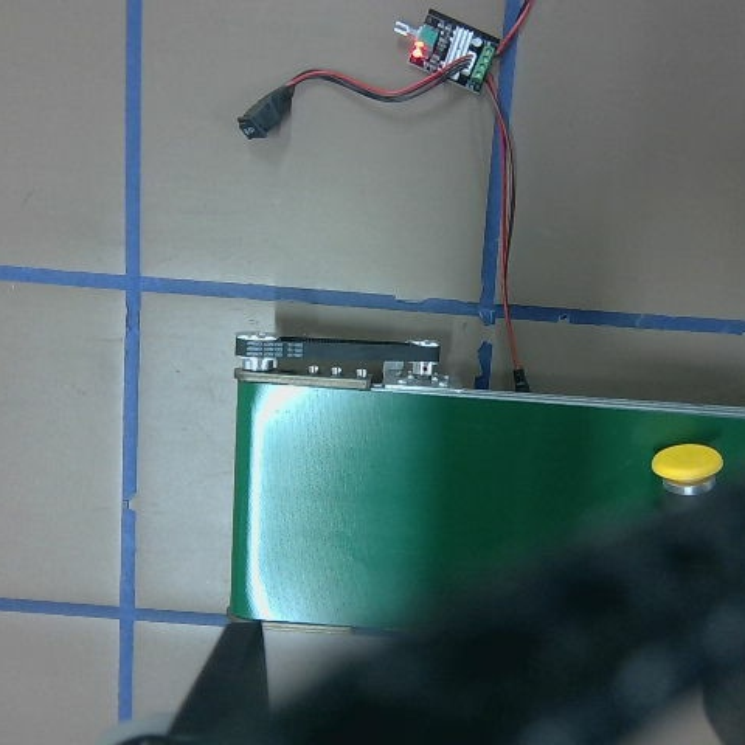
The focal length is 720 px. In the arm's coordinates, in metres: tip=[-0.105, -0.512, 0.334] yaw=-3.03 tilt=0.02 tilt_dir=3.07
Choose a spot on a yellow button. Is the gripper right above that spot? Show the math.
Yellow button: pixel (682, 464)
Spot straight below the gripper: (435, 418)
Gap right in the picture ≈ 0.143 m
Gap up in the picture ≈ -0.028 m
Picture right, in the arm's axes = (cos(yaw), sin(yaw)) = (cos(-3.03), sin(-3.03)) = (-0.994, -0.111)
Picture up, in the arm's axes = (-sin(yaw), cos(yaw)) = (0.111, -0.994)
Move = gap right × picture right + gap up × picture up = 0.143 × (-0.994, -0.111) + (-0.028) × (0.111, -0.994) = (-0.145, 0.012) m
Goal = tip + move = (-0.105, -0.512) + (-0.145, 0.012) = (-0.250, -0.500) m
Length of the move = √((-0.145)² + 0.012²) = 0.145 m
Lined up (within 0.02 m)? 0.145 ≥ 0.02, so no
